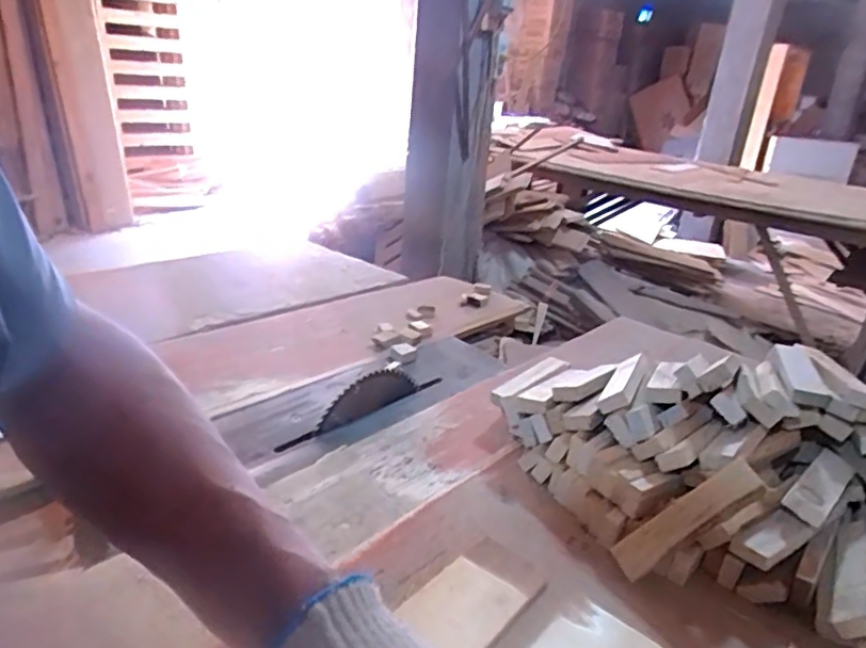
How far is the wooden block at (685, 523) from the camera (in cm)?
60.0
